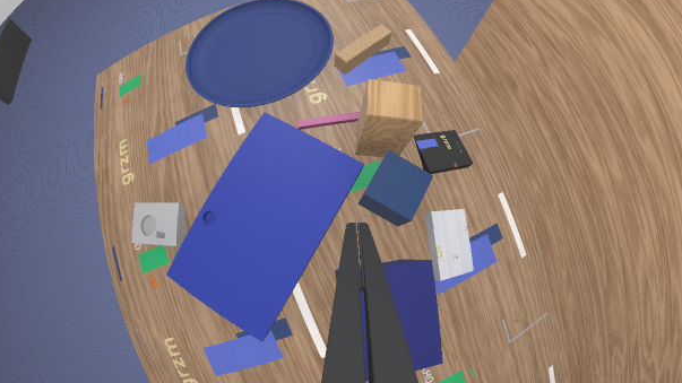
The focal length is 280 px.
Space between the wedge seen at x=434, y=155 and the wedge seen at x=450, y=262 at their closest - 4.2 cm
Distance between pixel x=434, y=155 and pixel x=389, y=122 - 9.9 cm
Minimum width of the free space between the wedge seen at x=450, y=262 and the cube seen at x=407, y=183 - 2.0 cm
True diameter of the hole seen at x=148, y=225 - 2.3 cm
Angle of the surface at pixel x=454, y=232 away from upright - 70°
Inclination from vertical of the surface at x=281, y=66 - 90°
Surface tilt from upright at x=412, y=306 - 90°
